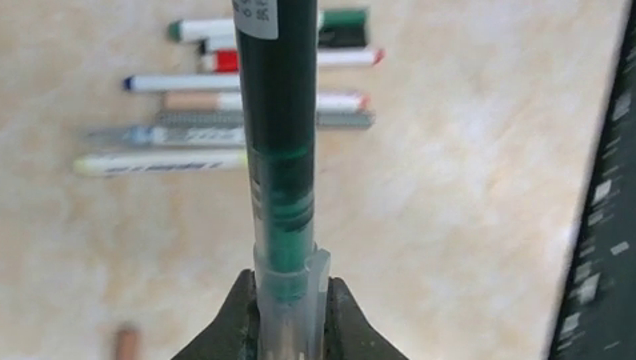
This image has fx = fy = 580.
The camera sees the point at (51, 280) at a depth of 31.4 cm.
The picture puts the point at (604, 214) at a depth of 39.0 cm.
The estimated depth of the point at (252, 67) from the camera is 6.8 cm.
